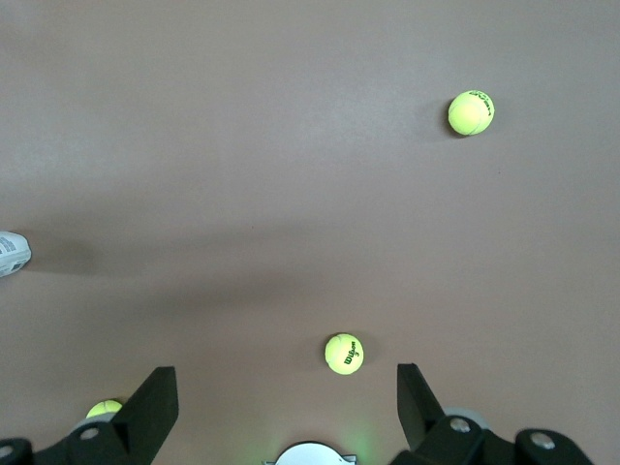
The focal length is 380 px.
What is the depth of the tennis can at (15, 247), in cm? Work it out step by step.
Physical span: about 6.5 cm
Opposite edges: (15, 233), (15, 271)
Span in pixels = 271 - 233 = 38 px
Depth = focal length * physical span / span in pixels = 380 * 6.5 / 38 = 65.0 cm
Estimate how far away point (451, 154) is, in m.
0.627
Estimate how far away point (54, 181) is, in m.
0.640
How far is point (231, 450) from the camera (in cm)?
73.8
